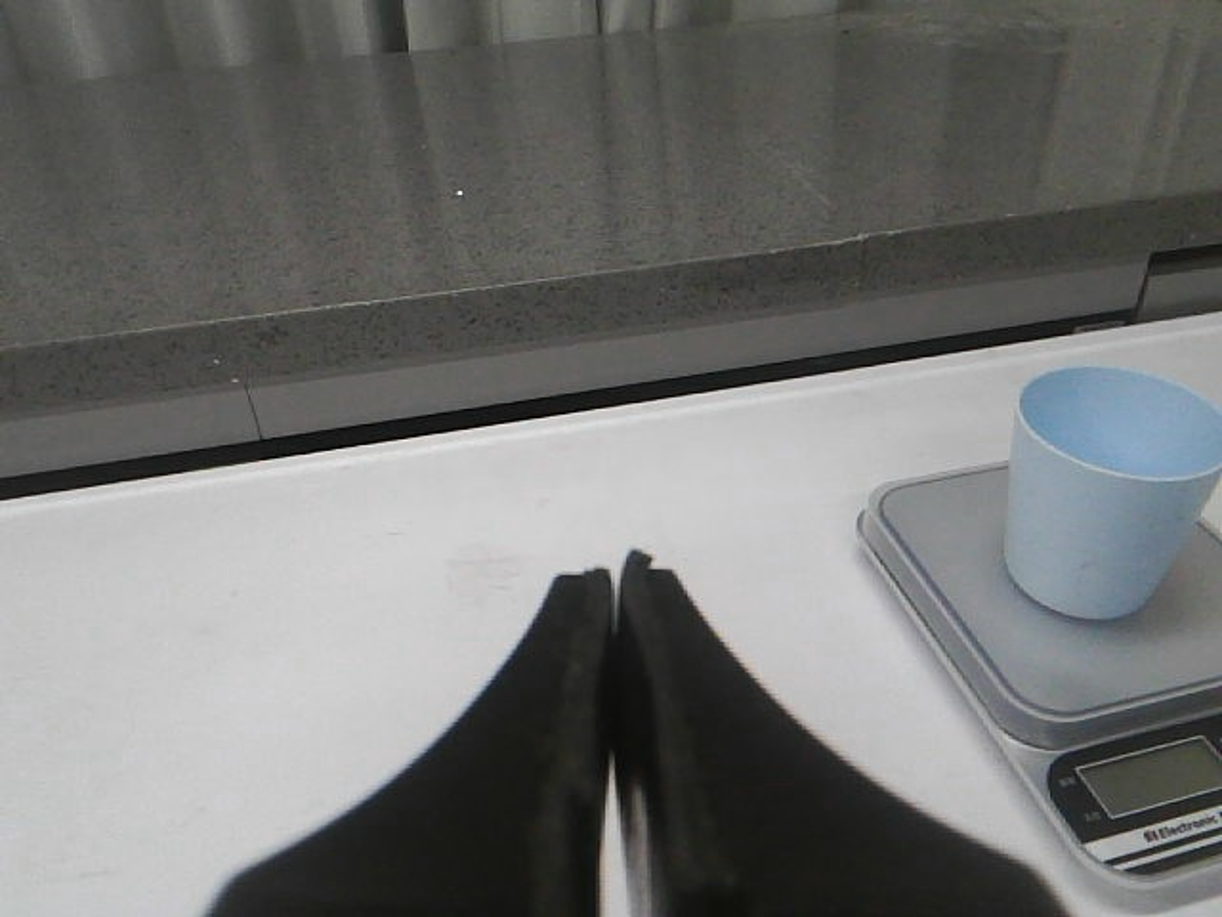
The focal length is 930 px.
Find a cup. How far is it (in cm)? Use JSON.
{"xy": [1108, 490], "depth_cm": 33.8}
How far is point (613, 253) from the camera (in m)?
0.56
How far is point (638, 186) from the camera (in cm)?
65.1
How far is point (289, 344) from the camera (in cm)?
52.8
